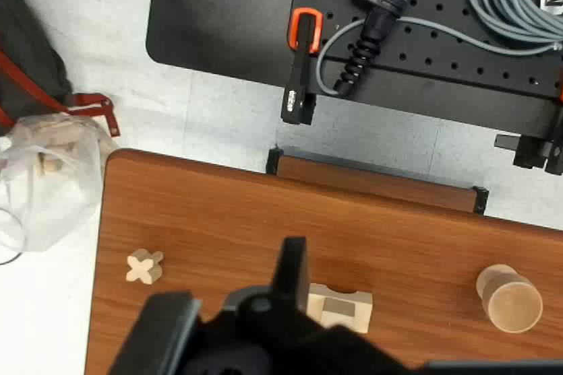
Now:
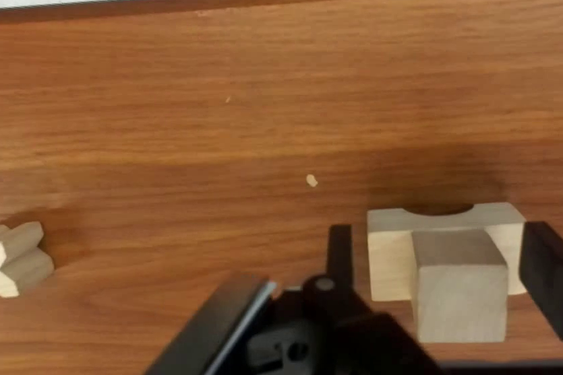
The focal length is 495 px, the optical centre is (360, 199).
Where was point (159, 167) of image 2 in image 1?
[225, 242]
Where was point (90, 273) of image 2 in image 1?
[177, 280]
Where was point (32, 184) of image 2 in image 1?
[165, 235]
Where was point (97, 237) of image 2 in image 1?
[186, 265]
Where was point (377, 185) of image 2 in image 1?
[318, 272]
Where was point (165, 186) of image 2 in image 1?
[225, 250]
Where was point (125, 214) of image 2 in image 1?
[203, 258]
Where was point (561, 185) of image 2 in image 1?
[395, 291]
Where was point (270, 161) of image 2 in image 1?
[274, 251]
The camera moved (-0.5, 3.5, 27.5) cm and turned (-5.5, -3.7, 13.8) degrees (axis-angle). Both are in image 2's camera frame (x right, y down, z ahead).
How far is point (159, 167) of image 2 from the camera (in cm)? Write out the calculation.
In image 1: (225, 242)
Lens distortion: small
Without the rotation = (225, 242) rotated by (5.5, 3.7, -13.8) degrees = (267, 221)
Parallax in x = 267 - 159 = 108 px
Pixels from centre = 267 - 360 = -93 px
Depth = (focal length * move right - pixels from centre * move ahead) / parallax = (495 * (-0.5) - (-93) * 27.5) / 108 = (-247.5 - (-2557.5)) / 108 = 2310 / 108 = 21.4 cm
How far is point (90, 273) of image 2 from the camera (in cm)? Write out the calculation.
In image 1: (177, 280)
Lens distortion: small
Without the rotation = (177, 280) rotated by (5.5, 3.7, -13.8) degrees = (233, 267)
Parallax in x = 233 - 90 = 143 px
Pixels from centre = 233 - 360 = -127 px
Depth = (focal length * move right - pixels from centre * move ahead) / parallax = (495 * (-0.5) - (-127) * 27.5) / 143 = (-247.5 - (-3492.5)) / 143 = 3245 / 143 = 22.7 cm
